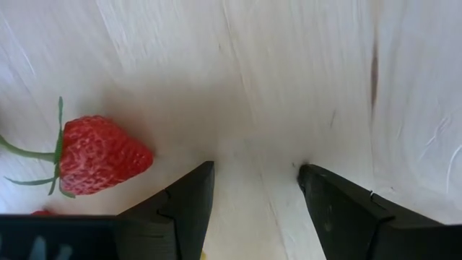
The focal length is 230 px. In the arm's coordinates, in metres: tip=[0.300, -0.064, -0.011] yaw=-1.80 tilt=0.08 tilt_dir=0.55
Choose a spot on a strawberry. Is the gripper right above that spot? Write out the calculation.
Strawberry: at (98, 157)
Spot straight below the gripper: (254, 173)
Gap right in the picture ≈ -0.058 m
Gap up in the picture ≈ 0.017 m
Picture right, in the arm's axes = (cos(yaw), sin(yaw)) = (cos(-1.80), sin(-1.80)) = (-0.227, -0.974)
Picture up, in the arm's axes = (-sin(yaw), cos(yaw)) = (0.974, -0.227)
Move = gap right × picture right + gap up × picture up = -0.058 × (-0.227, -0.974) + 0.017 × (0.974, -0.227) = (0.030, 0.053) m
Goal = tip + move = (0.300, -0.064) + (0.030, 0.053) = (0.330, -0.011) m
Length of the move = √(0.030² + 0.053²) = 0.061 m
Lined up (within 0.02 m)? 0.061 ≥ 0.02, so no
